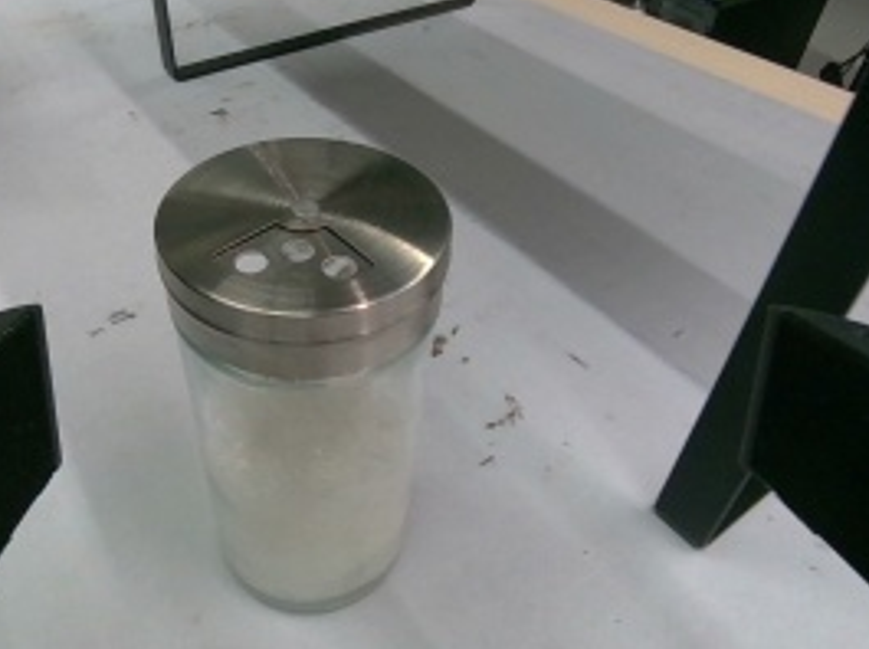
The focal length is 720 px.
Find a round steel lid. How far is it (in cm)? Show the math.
Location: (303, 221)
Edge pixels: (159, 257), (447, 257)
Apparent span = 447 - 159 = 288 px
Physical span ≈ 4.4 cm
Distance = focal length * physical span / apparent span = 720 * 4.4 / 288 = 11.0 cm
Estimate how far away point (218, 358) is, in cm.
11.2
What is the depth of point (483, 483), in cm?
19.6
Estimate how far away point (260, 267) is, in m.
0.108
